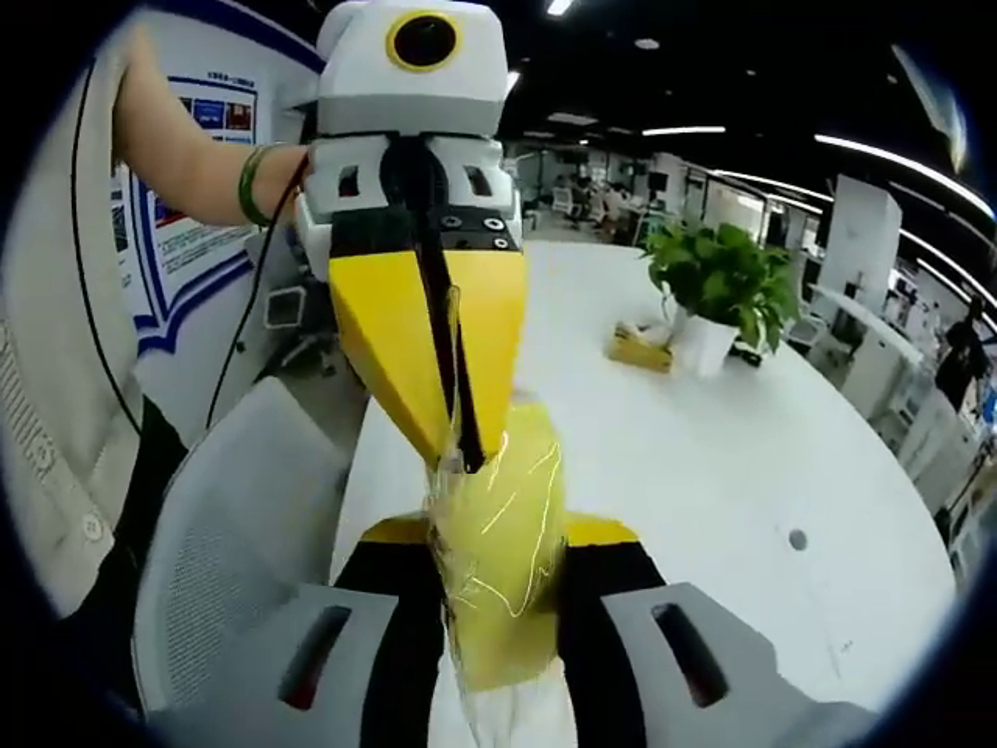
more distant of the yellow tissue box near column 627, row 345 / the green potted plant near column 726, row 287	yellow tissue box
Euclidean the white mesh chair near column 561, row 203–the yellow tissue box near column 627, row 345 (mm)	5841
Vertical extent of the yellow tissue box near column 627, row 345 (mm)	61
